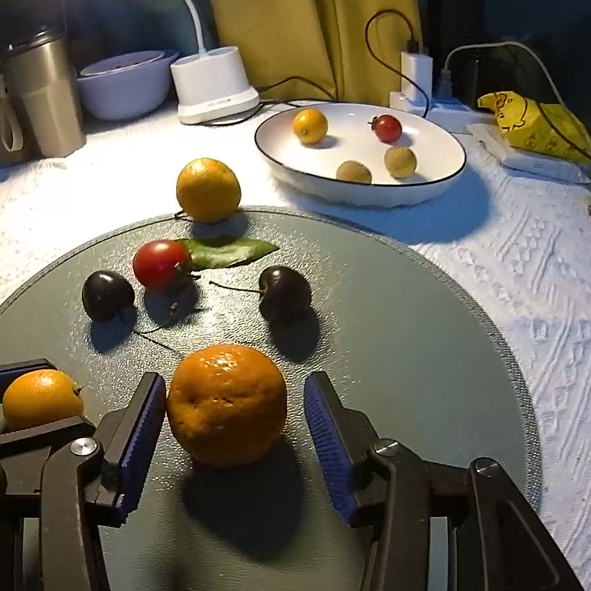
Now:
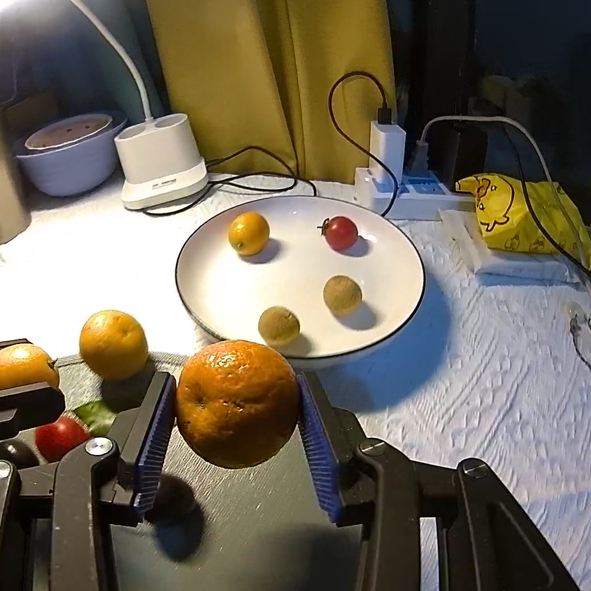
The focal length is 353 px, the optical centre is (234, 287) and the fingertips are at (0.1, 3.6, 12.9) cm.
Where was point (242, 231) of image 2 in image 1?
[305, 121]
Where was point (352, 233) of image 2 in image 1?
[397, 129]
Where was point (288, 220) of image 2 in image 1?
[340, 121]
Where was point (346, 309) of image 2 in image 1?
[404, 169]
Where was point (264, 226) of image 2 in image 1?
[324, 120]
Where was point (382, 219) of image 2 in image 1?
[421, 119]
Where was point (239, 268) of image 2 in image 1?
[305, 150]
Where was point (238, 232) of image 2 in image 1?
[302, 122]
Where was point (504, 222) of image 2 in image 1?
[522, 125]
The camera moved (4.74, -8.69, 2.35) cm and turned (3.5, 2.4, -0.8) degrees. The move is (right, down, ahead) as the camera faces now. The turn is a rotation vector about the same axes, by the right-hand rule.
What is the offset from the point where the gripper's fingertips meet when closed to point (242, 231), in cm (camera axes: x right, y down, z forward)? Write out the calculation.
In image 1: (305, 121)
Lens distortion: too large to triangulate
Depth by eye ≈ 27.5 cm
Right of the camera = (x - centre x) · depth / focal length = (242 - 234) · 27.5 / 353 = 0.6 cm
Down from the camera = (y - centre y) · depth / focal length = (231 - 287) · 27.5 / 353 = -4.4 cm
Offset = (right, down, depth) - fingertips = (0.6, -4.4, 27.5) - (0.1, 3.6, 12.9) = (0.5, -8.0, 14.6) cm
Between the fingers? no
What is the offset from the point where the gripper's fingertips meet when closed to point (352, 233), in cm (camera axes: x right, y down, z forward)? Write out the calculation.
In image 1: (397, 129)
Lens distortion: too large to triangulate
Depth by eye ≈ 27.3 cm
Right of the camera ≈ 9.6 cm
Down from the camera ≈ -4.4 cm
Offset = (right, down, depth) - fingertips = (9.6, -4.4, 27.3) - (0.1, 3.6, 12.9) = (9.5, -8.0, 14.4) cm
Between the fingers? no
